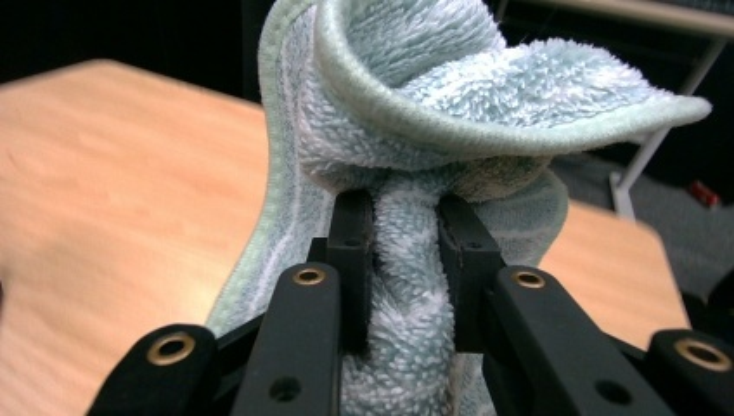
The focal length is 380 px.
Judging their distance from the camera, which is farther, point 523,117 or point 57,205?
point 57,205

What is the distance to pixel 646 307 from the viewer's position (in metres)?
0.315

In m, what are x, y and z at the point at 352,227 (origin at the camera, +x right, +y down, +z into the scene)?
(-0.003, 0.004, 0.084)

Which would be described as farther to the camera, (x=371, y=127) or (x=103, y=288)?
(x=103, y=288)

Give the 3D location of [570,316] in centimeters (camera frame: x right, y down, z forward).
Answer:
(3.4, 1.8, 6.2)

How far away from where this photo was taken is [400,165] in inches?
3.65

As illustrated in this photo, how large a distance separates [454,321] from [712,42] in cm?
172.5

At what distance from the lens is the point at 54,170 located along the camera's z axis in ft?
1.208

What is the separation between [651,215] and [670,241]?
145mm

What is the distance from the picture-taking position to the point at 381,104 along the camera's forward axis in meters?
0.080

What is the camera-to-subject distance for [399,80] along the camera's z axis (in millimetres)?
93

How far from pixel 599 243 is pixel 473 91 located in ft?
1.177

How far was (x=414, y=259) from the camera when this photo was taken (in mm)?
87

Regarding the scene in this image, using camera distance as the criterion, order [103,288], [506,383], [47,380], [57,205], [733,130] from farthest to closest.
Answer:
[733,130] > [57,205] > [103,288] > [47,380] > [506,383]

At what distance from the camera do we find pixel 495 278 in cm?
7.4

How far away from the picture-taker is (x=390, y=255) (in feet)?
0.287

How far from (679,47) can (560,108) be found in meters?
1.687

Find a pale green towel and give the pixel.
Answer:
[433,78]
